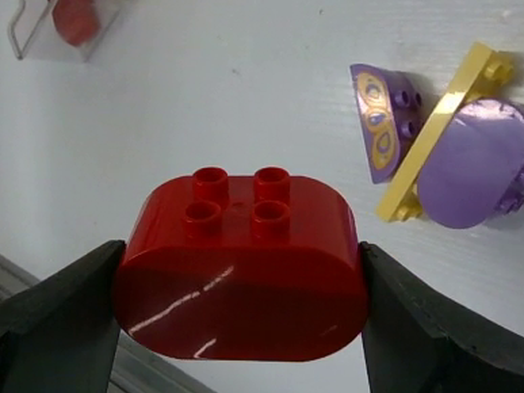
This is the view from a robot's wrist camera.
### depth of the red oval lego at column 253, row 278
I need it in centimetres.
12.1 centimetres

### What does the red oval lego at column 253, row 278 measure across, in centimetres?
5.4 centimetres

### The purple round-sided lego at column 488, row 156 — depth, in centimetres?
23.5 centimetres

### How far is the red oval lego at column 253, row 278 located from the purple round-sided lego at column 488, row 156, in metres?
0.157 metres

